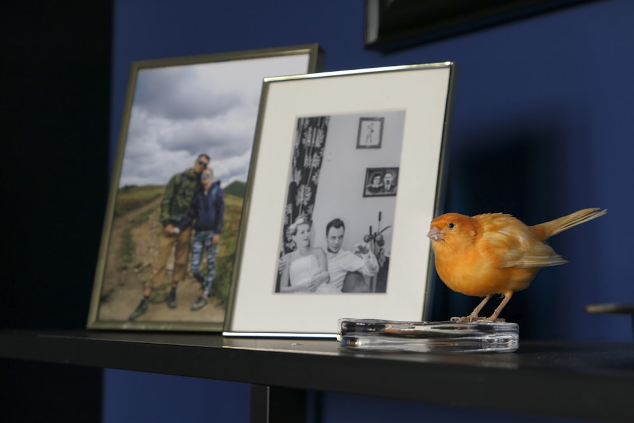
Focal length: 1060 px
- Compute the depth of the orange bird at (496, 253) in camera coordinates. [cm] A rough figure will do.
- 69cm
